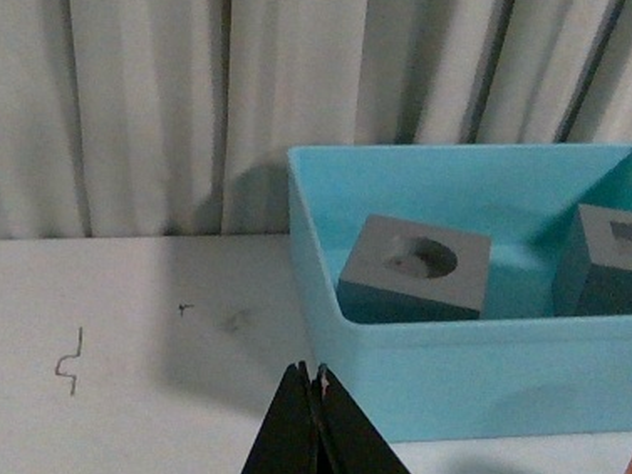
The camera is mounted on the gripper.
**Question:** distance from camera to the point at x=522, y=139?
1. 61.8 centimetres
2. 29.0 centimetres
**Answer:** 1. 61.8 centimetres

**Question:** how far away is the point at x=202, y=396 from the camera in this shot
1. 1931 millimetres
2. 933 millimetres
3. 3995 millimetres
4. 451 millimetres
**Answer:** 4. 451 millimetres

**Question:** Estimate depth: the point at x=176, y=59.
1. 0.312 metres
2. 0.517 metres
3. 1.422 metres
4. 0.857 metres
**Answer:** 2. 0.517 metres

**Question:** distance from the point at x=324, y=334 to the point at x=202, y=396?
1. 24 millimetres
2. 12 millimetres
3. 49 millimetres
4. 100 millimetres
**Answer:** 4. 100 millimetres

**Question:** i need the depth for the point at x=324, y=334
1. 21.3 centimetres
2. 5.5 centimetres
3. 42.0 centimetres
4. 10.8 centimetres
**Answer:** 3. 42.0 centimetres

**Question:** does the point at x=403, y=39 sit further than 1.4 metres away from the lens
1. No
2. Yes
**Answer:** 1. No

